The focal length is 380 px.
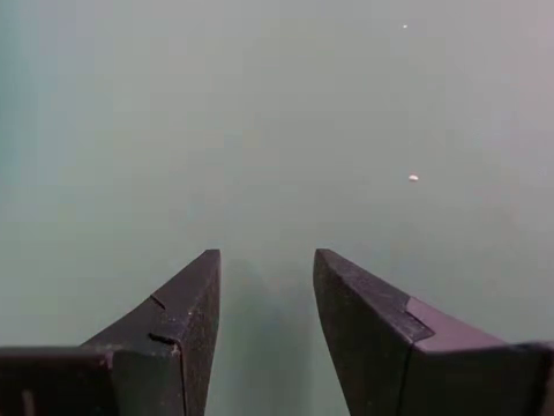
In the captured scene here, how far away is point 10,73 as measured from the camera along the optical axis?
16.1 centimetres

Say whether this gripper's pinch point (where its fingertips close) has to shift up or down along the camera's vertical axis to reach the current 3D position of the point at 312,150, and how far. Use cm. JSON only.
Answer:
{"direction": "up", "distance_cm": 3.8}

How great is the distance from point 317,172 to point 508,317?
65 millimetres

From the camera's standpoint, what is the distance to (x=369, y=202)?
0.387ft

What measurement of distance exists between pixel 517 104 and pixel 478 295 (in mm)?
61

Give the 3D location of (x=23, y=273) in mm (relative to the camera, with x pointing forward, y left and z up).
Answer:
(127, 92, -24)

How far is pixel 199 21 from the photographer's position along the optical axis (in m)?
0.153

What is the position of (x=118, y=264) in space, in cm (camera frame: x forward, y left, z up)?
(12.3, 5.4, -1.9)

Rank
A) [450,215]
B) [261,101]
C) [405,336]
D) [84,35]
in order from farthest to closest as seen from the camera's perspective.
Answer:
[84,35]
[261,101]
[450,215]
[405,336]

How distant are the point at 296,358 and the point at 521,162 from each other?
0.285ft

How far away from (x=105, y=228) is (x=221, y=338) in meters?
0.057

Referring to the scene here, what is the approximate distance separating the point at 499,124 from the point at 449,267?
1.89 inches

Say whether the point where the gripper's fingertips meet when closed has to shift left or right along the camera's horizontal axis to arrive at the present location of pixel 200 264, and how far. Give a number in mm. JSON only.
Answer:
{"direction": "left", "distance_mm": 19}

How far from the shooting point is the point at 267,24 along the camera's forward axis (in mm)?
147

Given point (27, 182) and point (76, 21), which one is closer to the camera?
point (27, 182)

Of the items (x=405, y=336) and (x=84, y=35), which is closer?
(x=405, y=336)

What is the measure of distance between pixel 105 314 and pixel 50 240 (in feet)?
0.123

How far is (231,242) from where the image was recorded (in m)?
0.120

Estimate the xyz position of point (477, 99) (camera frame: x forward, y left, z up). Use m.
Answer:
(0.124, -0.063, 0.034)

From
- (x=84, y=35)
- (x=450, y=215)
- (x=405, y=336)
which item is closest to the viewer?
(x=405, y=336)

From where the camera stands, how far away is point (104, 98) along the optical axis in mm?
147

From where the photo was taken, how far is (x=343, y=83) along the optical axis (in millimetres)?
133

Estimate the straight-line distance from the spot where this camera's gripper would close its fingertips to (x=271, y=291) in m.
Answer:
0.007

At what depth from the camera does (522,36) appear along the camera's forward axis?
0.424 feet

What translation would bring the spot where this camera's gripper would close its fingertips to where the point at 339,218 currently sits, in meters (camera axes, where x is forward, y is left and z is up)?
(0.008, -0.019, 0.015)

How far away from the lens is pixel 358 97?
0.130 m

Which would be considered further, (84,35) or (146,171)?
(84,35)
